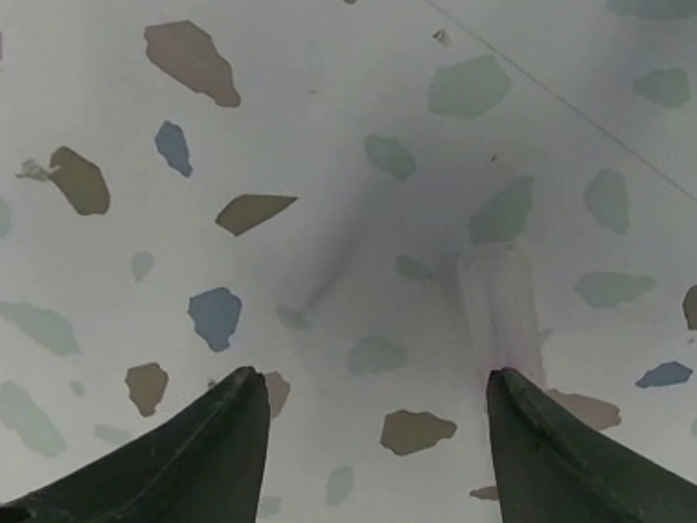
What depth would a depth sensor at the camera report for the spot at [409, 455], in centimeters? A rough figure will do.
=> 18
Compute the depth of the spot at [501, 45] in camera coordinates. [centimeters] A rough figure will do.
=> 13
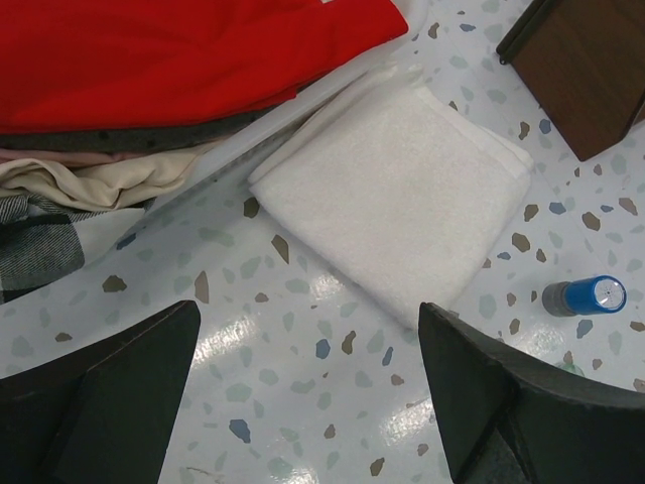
What depth would a depth sensor at the camera report for the spot at [181, 291], in centimeters? A rough figure will do.
=> 33
Compute the depth of the spot at [239, 220] in camera coordinates. [centimeters] A rough figure will do.
=> 34
